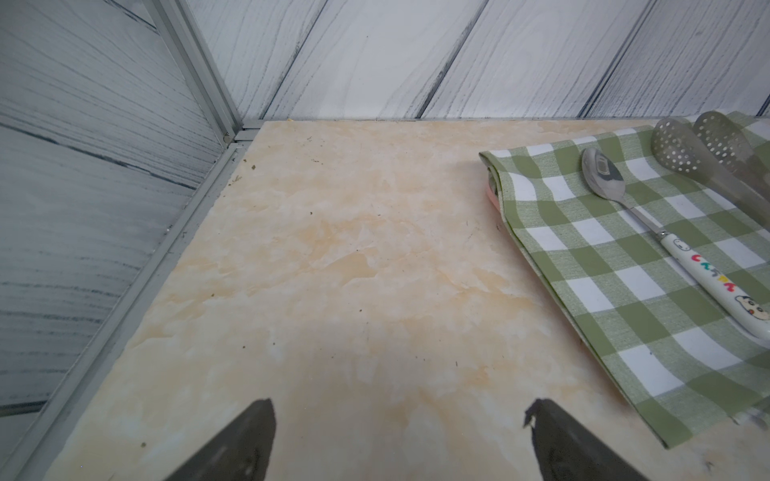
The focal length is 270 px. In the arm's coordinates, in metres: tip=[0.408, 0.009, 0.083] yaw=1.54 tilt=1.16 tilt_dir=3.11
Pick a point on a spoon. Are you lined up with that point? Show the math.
Spoon: at (666, 245)
Going straight down, the gripper lands at: (396, 437)
Error right in the image: about 0.205 m
Error up in the image: about 0.111 m
Image right, in the arm's axes = (cos(yaw), sin(yaw)) = (cos(1.54), sin(1.54)) = (0.031, 1.000)
Image up, in the arm's axes = (-sin(yaw), cos(yaw)) = (-1.000, 0.031)
Move = error right * image right + error up * image up = 0.205 * (0.031, 1.000) + 0.111 * (-1.000, 0.031) = (-0.105, 0.208) m
Target = tip + move = (0.408, 0.009) + (-0.105, 0.208) = (0.303, 0.217) m
Length of the move = sqrt((-0.105)^2 + 0.208^2) = 0.233 m
Lined up (within 0.02 m)? 0.233 >= 0.02, so no
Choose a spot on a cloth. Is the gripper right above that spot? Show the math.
Cloth: at (625, 292)
Going straight down, the gripper lands at: (396, 437)
Error right in the image: about 0.157 m
Error up in the image: about 0.076 m
Image right, in the arm's axes = (cos(yaw), sin(yaw)) = (cos(1.54), sin(1.54)) = (0.031, 1.000)
Image up, in the arm's axes = (-sin(yaw), cos(yaw)) = (-1.000, 0.031)
Move = error right * image right + error up * image up = 0.157 * (0.031, 1.000) + 0.076 * (-1.000, 0.031) = (-0.071, 0.159) m
Target = tip + move = (0.408, 0.009) + (-0.071, 0.159) = (0.337, 0.168) m
Length of the move = sqrt((-0.071)^2 + 0.159^2) = 0.174 m
Lined up (within 0.02 m)? 0.174 >= 0.02, so no
